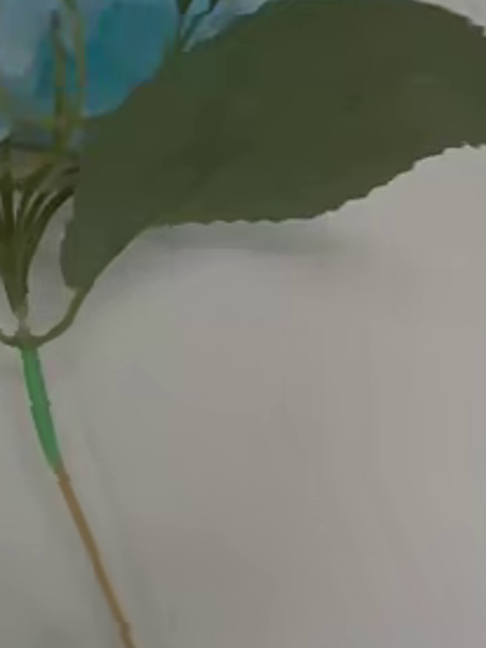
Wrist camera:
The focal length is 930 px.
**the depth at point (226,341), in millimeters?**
262

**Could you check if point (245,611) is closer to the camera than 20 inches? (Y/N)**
Y

